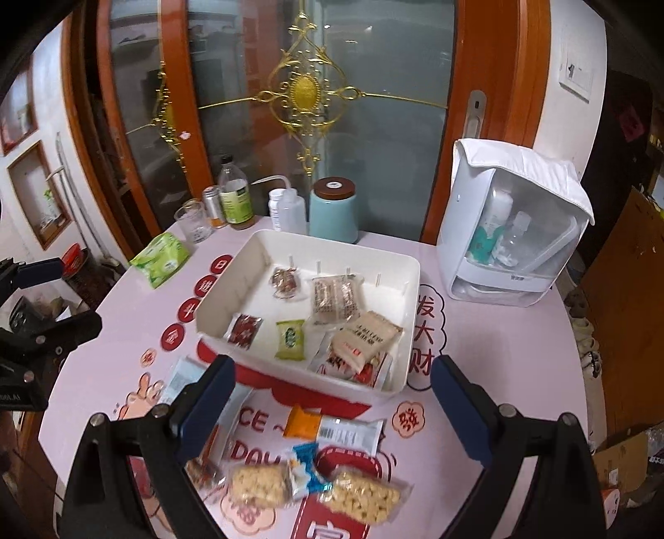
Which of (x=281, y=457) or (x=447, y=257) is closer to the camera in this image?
(x=281, y=457)

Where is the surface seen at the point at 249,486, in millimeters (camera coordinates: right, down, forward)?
(-106, 254, 231)

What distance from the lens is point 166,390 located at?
1.019ft

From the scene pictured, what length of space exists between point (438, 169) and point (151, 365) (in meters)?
0.695

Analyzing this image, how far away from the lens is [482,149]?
0.280m

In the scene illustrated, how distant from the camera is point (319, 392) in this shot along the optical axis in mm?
350

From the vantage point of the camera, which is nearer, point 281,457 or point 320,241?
point 281,457

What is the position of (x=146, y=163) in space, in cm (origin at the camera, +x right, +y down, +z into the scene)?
(-69.7, -45.8, 67.5)

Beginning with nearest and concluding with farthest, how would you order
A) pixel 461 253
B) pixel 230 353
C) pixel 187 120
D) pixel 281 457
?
pixel 281 457 < pixel 230 353 < pixel 461 253 < pixel 187 120

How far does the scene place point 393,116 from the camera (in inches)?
16.59

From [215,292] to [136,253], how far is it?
1.163 m

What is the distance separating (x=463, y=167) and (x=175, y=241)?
2.036 feet

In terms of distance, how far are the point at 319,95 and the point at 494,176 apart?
372mm

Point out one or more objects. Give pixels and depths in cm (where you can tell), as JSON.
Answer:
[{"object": "clear-wrapped bar", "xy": [333, 300]}, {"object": "orange-and-white wrapper", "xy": [336, 430], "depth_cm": 29.6}, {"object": "green packet", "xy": [290, 340], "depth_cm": 39.3}, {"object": "white box", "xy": [514, 223], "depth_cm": 33.2}, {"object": "teal canister", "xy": [333, 215], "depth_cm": 49.6}]

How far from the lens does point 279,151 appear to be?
54.5 cm

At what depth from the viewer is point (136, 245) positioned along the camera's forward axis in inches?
42.55

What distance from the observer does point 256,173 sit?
0.607 m

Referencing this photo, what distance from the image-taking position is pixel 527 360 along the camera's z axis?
362 mm
